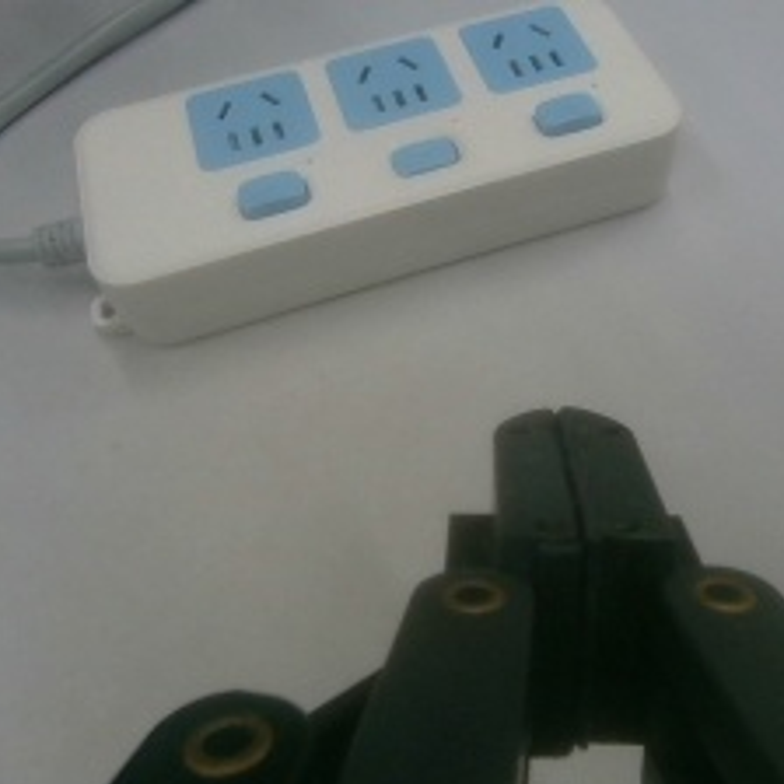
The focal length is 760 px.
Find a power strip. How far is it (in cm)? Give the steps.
Location: (306, 180)
Edge pixels: (87, 240), (671, 94)
Size in pixels = √((671 − 87)² + (240 − 94)²) = 602 px
Actual size ≈ 16.5 cm
Depth = focal length × actual size ÷ size in pixels = 760 × 16.5 ÷ 602 = 20.8 cm
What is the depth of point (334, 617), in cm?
17.8
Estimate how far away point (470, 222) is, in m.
0.213
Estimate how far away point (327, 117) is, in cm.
21.7
